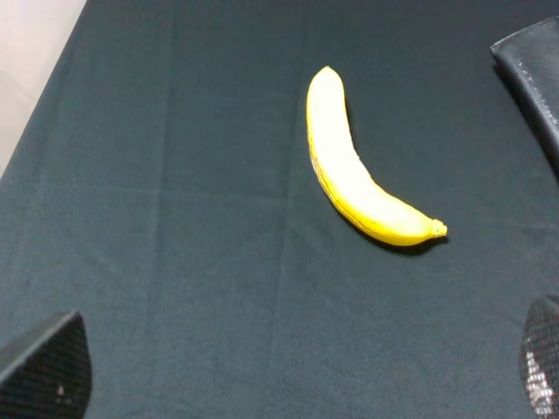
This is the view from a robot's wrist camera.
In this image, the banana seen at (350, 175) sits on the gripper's right.
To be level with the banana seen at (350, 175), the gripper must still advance 26 cm.
